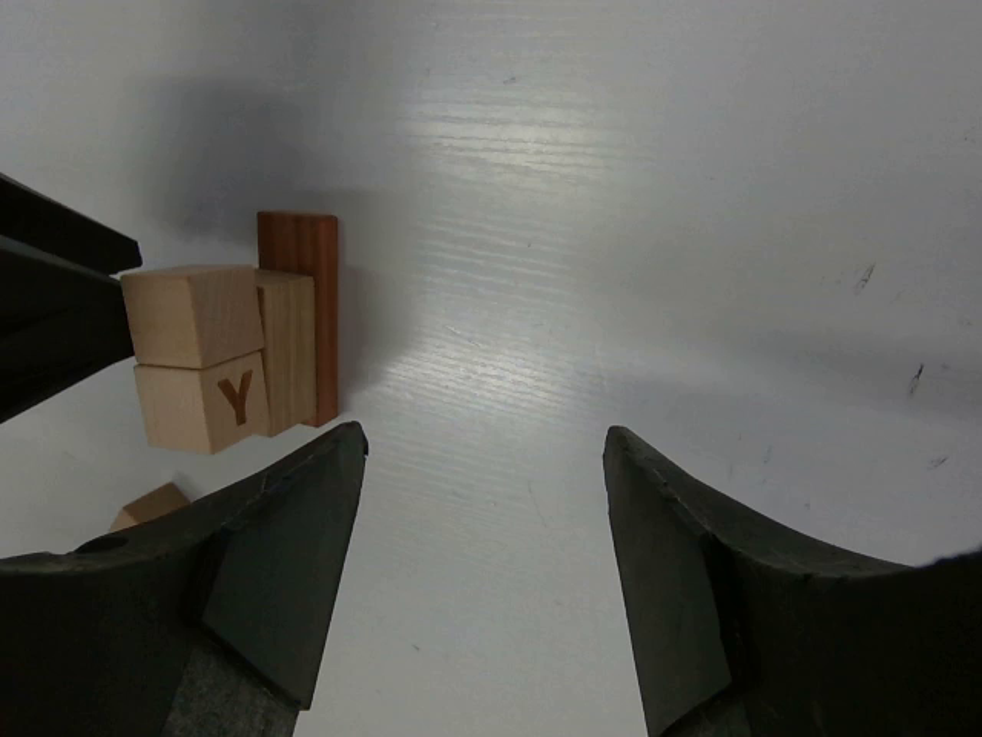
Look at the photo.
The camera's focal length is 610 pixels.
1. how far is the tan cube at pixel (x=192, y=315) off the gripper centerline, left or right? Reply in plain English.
The left/right displacement of the tan cube at pixel (x=192, y=315) relative to the tool tip is 92 millimeters left.
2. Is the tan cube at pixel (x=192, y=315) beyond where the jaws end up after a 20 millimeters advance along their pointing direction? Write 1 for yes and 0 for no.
1
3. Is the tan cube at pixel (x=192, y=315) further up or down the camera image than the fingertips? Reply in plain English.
In the camera image, the tan cube at pixel (x=192, y=315) appears further up.
